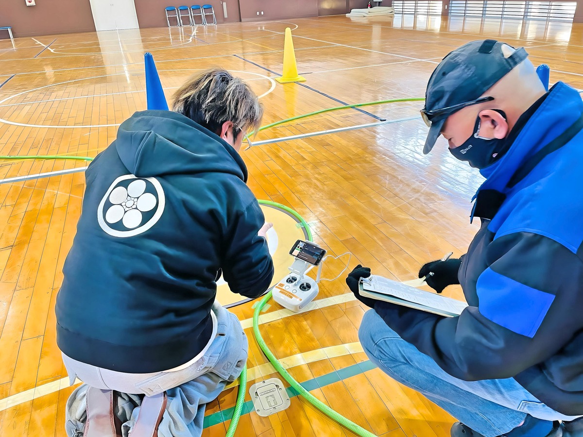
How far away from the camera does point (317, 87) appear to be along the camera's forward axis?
666cm

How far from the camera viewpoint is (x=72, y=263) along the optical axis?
3.93 feet

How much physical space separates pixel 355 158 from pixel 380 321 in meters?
2.77

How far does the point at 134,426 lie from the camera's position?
1427mm

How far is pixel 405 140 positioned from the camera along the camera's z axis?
4.43m

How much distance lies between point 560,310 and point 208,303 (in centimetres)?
105

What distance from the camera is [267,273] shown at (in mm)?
1514

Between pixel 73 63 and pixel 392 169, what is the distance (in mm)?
10007

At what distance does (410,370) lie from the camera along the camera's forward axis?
1366 millimetres

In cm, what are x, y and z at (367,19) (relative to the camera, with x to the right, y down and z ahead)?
(381, -999, 1900)

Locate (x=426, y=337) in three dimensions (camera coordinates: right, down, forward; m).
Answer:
(0.39, 0.35, 1.11)

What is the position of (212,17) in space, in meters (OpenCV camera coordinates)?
(-3.93, -9.97, 18.80)

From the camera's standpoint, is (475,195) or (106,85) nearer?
(475,195)

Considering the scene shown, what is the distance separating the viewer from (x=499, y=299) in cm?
91

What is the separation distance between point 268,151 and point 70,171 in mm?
2090

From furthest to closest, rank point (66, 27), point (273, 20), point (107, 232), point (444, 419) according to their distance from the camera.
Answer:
point (273, 20) → point (66, 27) → point (444, 419) → point (107, 232)

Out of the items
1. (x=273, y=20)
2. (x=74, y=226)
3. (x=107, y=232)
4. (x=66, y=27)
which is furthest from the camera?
(x=273, y=20)

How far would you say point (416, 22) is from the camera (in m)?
16.7

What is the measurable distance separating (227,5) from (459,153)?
67.1ft

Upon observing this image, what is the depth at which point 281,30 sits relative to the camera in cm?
1523

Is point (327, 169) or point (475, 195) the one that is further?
point (327, 169)

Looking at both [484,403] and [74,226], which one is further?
[74,226]

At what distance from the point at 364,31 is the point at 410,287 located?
15.0 metres
